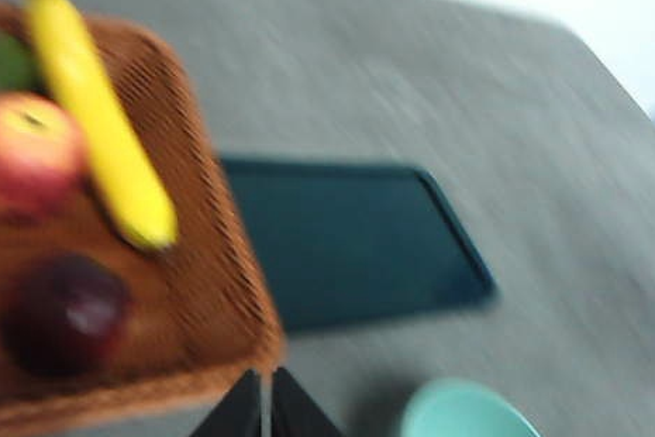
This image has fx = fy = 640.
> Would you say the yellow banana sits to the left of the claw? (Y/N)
Y
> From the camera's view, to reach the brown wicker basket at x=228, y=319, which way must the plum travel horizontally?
right
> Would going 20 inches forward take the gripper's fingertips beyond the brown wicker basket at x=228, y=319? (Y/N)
Y
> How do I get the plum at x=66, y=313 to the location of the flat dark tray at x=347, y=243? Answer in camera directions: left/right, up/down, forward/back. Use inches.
6.3 inches to the right / 1.2 inches up / 8.6 inches forward
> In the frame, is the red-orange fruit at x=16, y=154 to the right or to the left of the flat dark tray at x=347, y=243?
left
